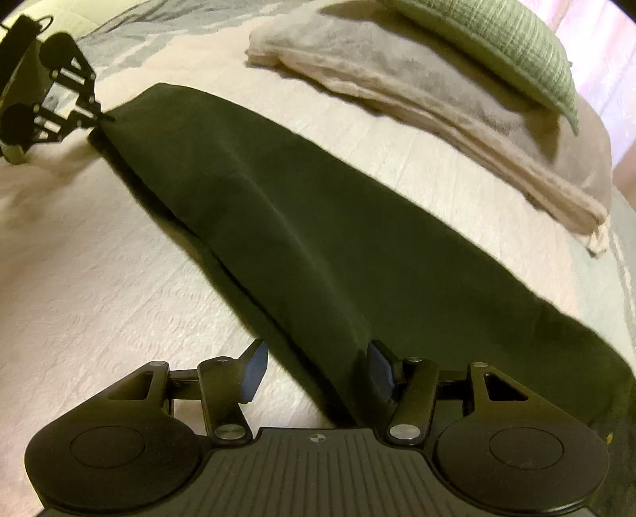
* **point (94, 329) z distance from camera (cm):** 18.2
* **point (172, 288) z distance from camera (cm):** 21.3
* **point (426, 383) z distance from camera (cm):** 8.0
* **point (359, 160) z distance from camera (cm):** 33.2
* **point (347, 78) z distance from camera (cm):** 36.5
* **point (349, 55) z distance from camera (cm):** 34.9
